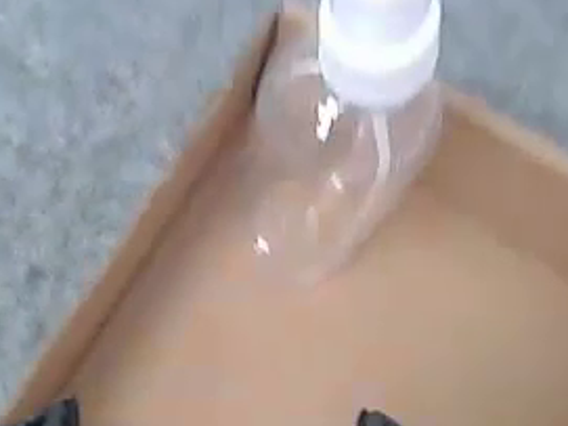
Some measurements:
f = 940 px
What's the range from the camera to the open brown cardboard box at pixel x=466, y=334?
29.0 cm.

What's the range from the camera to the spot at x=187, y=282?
28.0 cm.

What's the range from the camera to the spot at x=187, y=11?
32.0 cm.

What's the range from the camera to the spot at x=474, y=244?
29.9 cm.

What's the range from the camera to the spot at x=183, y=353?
27.4 cm.

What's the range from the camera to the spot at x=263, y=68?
27.3 cm.

